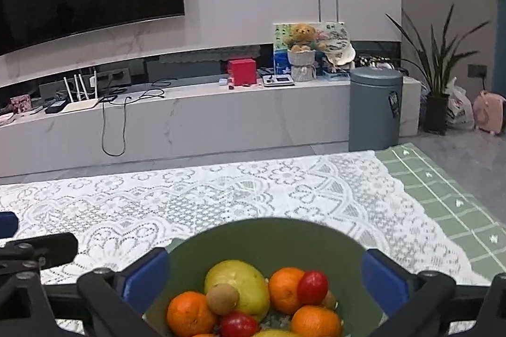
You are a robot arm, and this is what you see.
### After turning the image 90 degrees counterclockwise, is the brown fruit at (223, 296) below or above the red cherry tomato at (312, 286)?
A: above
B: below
B: below

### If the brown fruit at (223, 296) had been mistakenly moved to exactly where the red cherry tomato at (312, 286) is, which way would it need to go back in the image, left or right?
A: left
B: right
A: left

